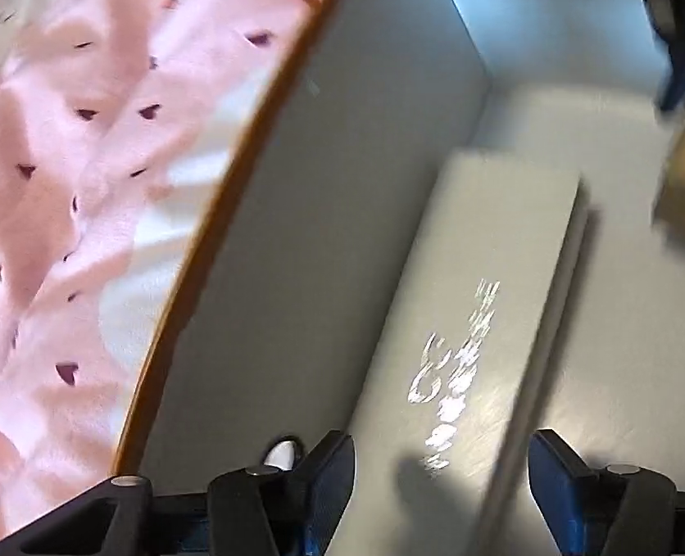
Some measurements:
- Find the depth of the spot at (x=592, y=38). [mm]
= 190
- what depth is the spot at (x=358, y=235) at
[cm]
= 18
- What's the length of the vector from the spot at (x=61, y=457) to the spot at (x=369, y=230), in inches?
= 6
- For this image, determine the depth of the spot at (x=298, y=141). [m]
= 0.16
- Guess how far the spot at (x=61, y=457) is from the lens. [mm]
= 219
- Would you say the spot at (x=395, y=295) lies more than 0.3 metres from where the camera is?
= no
